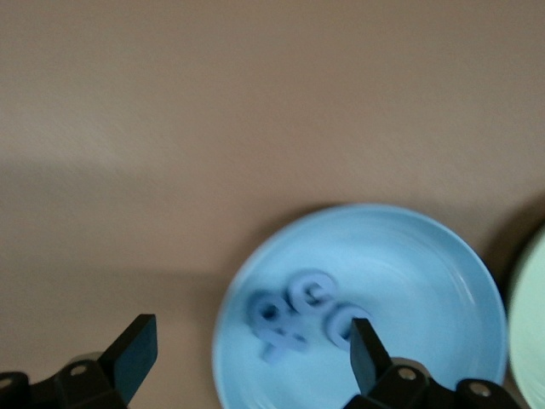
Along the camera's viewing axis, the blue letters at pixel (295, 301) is 225 mm out.
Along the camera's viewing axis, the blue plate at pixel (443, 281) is 231 mm out.
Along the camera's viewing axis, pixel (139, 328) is 133 mm out.
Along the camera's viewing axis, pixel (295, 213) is 233 mm out.
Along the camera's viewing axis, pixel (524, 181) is 243 mm out.
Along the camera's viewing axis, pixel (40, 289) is 224 mm out.
